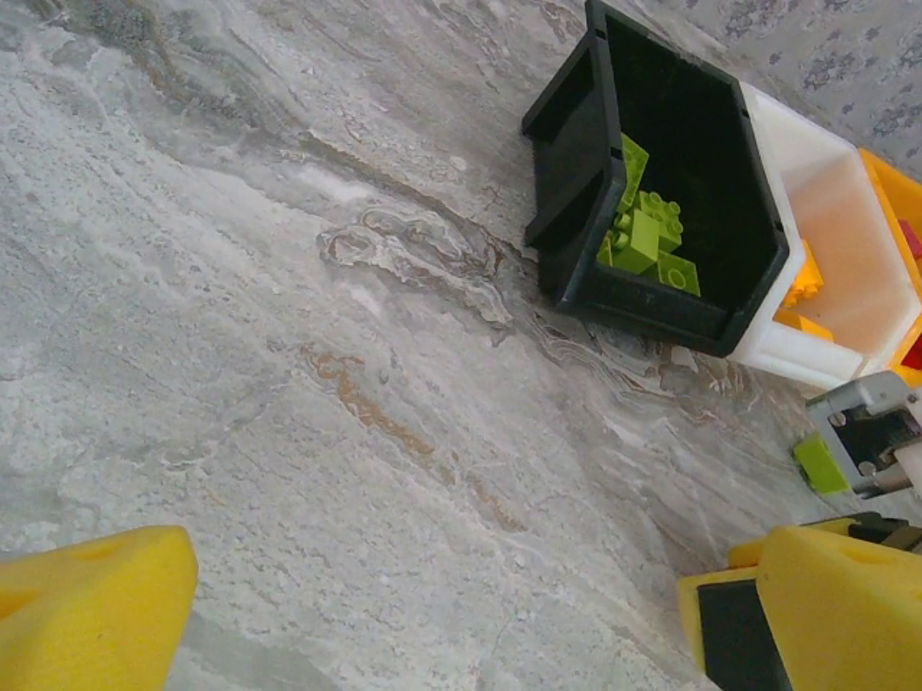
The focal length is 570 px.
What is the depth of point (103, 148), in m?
0.235
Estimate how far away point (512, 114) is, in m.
0.370
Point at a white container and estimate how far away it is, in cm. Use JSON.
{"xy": [866, 303], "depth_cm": 36.8}
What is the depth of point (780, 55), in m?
0.590
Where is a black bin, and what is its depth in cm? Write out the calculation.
Location: (625, 79)
Edges: (523, 124), (782, 264)
Span in the image = √((782 − 523)² + (264 − 124)²) = 294 px
Actual span ≈ 17.3 cm
Distance from the camera = focal length × actual span ÷ span in the image = 570 × 17.3 ÷ 294 = 33.5 cm
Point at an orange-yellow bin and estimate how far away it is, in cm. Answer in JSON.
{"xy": [898, 190], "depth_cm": 43.0}
